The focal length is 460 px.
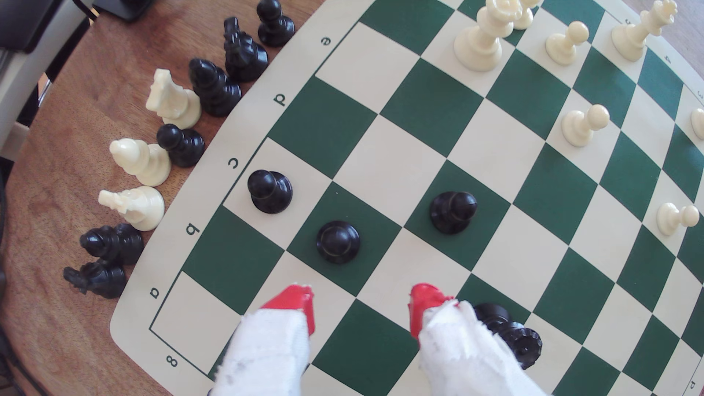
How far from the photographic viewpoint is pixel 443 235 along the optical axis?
0.651ft

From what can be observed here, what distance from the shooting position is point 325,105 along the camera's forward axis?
0.666ft

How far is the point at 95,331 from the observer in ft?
0.62

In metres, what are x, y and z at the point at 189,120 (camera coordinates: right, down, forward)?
(-0.086, -0.041, 0.197)

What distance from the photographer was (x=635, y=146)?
0.21 metres

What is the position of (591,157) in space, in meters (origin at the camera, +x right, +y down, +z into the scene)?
(0.113, -0.025, 0.205)

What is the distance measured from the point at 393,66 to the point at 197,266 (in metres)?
0.13

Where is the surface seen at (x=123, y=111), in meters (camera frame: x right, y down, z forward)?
(-0.131, -0.051, 0.202)

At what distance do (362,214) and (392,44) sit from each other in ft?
0.28

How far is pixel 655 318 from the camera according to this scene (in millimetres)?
197

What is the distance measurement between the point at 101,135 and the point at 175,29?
71 millimetres

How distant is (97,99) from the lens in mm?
202

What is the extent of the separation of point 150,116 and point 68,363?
15.2cm

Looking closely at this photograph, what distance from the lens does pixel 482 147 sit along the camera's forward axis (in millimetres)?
203

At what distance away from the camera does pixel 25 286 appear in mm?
190

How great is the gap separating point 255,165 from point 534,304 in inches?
5.66

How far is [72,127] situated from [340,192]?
6.40 inches

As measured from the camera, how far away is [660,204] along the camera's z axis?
0.669ft
